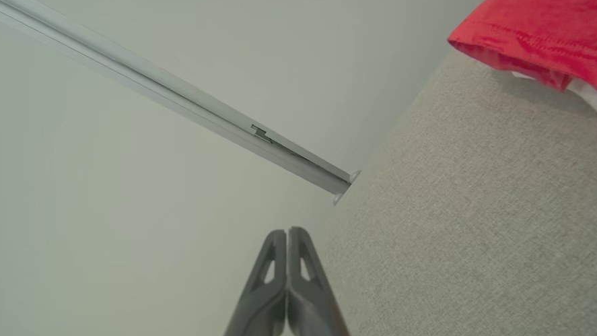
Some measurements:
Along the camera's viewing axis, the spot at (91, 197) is 81.2 cm out.
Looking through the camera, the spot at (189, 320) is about 96.8 cm away.
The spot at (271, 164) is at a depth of 80.7 cm.
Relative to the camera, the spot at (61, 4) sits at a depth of 66.0 cm.
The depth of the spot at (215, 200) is 83.1 cm.
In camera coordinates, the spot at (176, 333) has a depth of 98.6 cm.
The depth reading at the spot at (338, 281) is 34.7 cm.
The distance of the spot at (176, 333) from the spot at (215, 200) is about 50.4 cm.
